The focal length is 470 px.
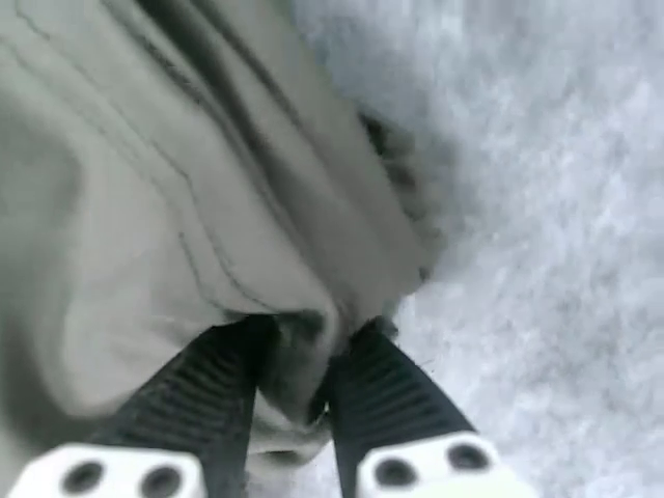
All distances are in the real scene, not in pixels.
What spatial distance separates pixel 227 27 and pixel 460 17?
0.046 metres

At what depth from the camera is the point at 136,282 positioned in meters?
0.124

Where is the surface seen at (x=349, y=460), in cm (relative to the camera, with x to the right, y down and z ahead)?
(0.4, 3.8, 8.3)

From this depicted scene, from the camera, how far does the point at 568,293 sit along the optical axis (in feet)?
0.364

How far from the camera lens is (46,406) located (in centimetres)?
14.4

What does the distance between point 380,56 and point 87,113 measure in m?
0.067

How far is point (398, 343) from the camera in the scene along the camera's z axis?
122 mm

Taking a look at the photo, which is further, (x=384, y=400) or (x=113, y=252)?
(x=113, y=252)

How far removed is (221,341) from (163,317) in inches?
1.09

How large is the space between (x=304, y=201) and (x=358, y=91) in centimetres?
2.7

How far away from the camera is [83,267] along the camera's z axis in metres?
0.124

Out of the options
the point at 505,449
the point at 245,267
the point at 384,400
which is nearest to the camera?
the point at 384,400

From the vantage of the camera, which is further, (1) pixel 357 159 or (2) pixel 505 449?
(2) pixel 505 449

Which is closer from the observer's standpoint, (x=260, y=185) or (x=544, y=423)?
(x=260, y=185)

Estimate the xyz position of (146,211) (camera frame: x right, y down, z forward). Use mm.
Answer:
(-44, -8, 115)

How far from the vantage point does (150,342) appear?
13.2 cm

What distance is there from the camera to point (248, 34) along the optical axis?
3.83 inches

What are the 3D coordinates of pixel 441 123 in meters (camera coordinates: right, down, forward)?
(0.024, -0.025, 0.099)

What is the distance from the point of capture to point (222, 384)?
9.7 centimetres

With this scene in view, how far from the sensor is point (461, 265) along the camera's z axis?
112 millimetres

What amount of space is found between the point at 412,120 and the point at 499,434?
90mm

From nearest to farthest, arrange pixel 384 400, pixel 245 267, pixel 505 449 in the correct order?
pixel 384 400
pixel 245 267
pixel 505 449

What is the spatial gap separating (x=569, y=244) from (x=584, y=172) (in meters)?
0.017
